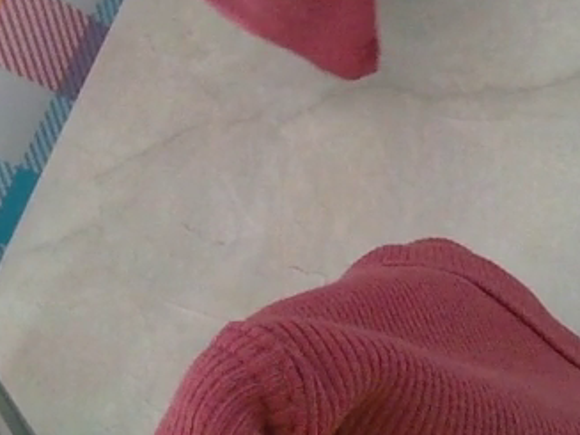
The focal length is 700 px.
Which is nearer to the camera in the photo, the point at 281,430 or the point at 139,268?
the point at 281,430

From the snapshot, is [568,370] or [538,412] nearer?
[538,412]

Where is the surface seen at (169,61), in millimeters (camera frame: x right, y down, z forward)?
(-101, -130, 576)

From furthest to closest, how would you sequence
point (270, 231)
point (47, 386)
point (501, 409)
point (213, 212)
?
point (47, 386) → point (213, 212) → point (270, 231) → point (501, 409)

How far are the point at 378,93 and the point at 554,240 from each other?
0.474ft

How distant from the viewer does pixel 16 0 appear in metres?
0.662

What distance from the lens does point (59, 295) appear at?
0.584 meters

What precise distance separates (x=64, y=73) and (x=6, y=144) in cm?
9.6

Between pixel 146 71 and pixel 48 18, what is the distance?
17.0cm

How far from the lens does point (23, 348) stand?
0.596 metres

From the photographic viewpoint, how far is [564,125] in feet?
1.124

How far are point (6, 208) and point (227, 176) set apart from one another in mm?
359

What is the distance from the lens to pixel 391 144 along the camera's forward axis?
1.332ft

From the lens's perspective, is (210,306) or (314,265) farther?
(210,306)

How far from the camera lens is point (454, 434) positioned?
0.317 feet

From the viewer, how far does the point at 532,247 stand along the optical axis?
335mm

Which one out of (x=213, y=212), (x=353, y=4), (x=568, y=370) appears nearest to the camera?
(x=568, y=370)

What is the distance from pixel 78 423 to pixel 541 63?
1.326 ft

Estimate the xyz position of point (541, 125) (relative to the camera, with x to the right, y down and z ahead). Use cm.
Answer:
(12.4, -4.6, 35.0)

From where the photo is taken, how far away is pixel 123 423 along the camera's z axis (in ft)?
1.594

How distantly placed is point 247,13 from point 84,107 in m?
0.340

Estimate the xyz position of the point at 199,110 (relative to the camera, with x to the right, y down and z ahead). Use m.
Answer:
(-0.069, -0.081, 0.530)

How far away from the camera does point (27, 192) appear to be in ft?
2.438
